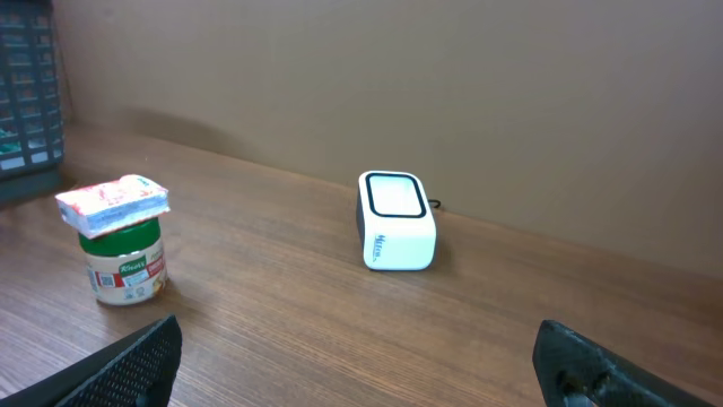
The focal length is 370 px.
Query: How much further along its pointing direction must the tool tip go to reach the level of the white box-shaped barcode scanner? Round it.
Result: 33 centimetres
Query: What is the lateral distance, with direction, from the gripper tips to the jar? Round it.
Result: left 21 centimetres
Query: How far away is the small pink printed carton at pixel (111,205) from the hand's fingertips? Round it.
Result: 30 centimetres
Query: gripper pushed 10 centimetres where it points... still short of the jar? (Y/N)
Result: Y
Query: What left-right shift would put the TCP in line with the white box-shaped barcode scanner? Round it.
Result: right 4 centimetres
